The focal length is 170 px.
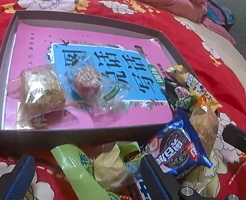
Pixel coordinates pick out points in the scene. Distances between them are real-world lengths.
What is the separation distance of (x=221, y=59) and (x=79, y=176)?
1.833ft

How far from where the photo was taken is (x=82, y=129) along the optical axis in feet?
0.44

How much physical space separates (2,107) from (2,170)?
0.219 ft

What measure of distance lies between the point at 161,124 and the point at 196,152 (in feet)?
0.16

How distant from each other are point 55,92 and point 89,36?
17.3cm

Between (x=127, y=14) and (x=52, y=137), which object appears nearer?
(x=52, y=137)

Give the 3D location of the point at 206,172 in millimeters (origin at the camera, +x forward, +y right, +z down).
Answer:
(198, 117, 92)

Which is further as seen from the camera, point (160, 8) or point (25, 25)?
point (160, 8)

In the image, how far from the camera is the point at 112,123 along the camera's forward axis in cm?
19.0

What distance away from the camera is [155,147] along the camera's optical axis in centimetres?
16.6

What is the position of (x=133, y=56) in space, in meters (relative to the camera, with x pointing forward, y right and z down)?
(0.299, 0.020, -0.076)

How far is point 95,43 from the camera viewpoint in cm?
27.9

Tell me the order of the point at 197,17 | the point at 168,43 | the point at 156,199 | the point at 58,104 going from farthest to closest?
1. the point at 197,17
2. the point at 168,43
3. the point at 58,104
4. the point at 156,199

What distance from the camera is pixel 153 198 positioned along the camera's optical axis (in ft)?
0.29

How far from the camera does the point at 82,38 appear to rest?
276 mm

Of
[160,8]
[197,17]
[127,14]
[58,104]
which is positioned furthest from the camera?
[197,17]

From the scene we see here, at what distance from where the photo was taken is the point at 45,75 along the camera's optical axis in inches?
6.03

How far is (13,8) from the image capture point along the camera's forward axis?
0.27 m

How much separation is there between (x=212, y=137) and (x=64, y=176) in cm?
17.4

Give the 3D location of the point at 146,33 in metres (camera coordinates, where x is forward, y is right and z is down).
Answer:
(0.358, 0.057, -0.144)

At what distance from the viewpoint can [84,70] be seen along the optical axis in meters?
0.18

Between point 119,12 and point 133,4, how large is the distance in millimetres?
150

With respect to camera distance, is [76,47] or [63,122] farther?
[76,47]
